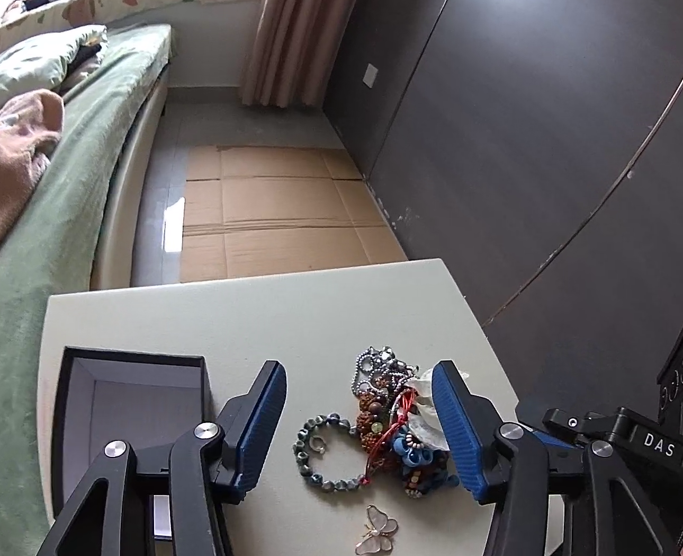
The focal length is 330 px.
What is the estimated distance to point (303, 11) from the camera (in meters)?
1.029

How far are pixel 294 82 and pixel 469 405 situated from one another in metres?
1.591

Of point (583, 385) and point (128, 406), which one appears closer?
point (128, 406)

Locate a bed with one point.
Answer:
[36,188]

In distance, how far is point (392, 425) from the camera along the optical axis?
0.207 meters

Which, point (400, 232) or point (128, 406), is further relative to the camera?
point (400, 232)

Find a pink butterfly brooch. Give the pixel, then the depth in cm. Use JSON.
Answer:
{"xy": [376, 536], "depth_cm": 17.9}

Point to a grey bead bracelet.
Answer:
[320, 455]

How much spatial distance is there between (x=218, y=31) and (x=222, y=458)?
5.385ft

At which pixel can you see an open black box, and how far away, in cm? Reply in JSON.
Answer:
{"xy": [132, 422], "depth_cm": 18.5}

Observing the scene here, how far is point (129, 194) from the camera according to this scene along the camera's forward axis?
24.29 inches

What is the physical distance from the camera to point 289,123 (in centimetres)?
141.2

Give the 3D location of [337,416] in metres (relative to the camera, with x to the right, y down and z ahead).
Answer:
(-0.004, 0.105, 0.233)

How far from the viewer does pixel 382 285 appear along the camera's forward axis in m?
0.335

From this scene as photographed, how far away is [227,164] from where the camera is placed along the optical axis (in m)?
1.106

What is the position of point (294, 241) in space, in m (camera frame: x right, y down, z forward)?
(-0.138, -0.106, 0.952)

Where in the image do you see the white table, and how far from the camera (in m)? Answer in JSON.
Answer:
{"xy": [259, 317], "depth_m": 0.276}

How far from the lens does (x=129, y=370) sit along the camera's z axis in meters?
0.181

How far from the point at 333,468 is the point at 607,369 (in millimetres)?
551

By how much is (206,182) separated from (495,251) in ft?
3.022

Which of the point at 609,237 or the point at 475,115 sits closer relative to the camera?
the point at 609,237

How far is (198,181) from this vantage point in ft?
3.304
